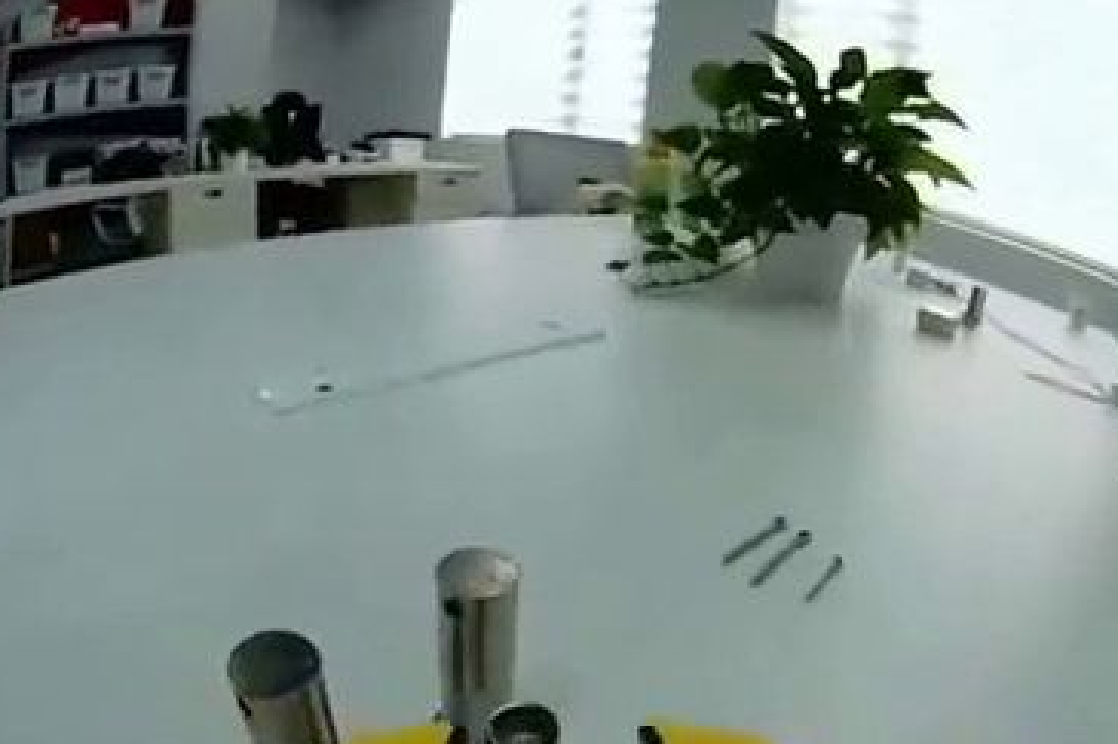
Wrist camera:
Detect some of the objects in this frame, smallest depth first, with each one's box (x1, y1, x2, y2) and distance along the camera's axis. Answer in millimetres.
- green potted plant: [634, 31, 968, 303], 721 mm
- green potted plant: [199, 107, 263, 171], 2717 mm
- white storage bin: [52, 73, 89, 113], 3288 mm
- white storage bin: [92, 67, 132, 107], 3492 mm
- white storage bin: [138, 64, 178, 104], 3729 mm

